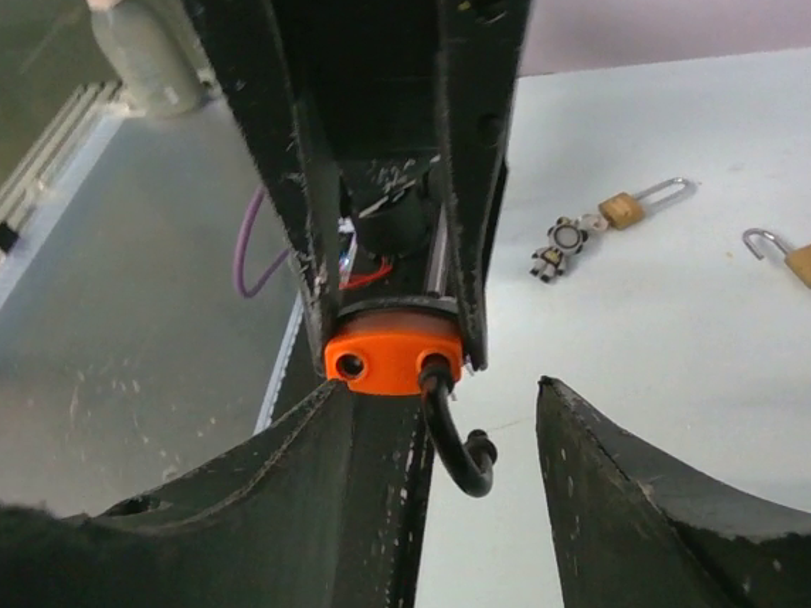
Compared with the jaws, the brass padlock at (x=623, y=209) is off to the right.
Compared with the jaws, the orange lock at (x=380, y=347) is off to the left.
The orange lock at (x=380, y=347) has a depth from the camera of 182 mm.
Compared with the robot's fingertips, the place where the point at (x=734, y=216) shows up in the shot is higher.
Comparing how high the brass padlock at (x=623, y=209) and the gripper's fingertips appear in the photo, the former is higher.
